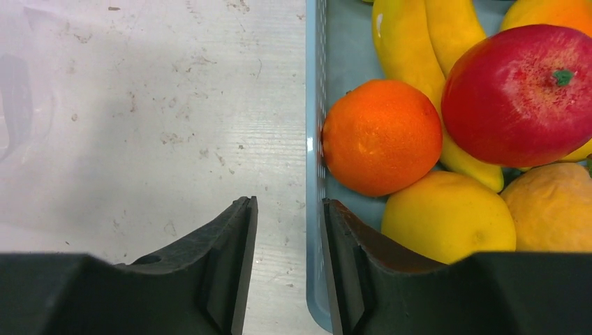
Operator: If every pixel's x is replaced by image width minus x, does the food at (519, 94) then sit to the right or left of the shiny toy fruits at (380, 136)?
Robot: left
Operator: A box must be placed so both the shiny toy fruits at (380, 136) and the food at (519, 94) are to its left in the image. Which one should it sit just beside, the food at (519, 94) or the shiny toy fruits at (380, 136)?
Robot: the food
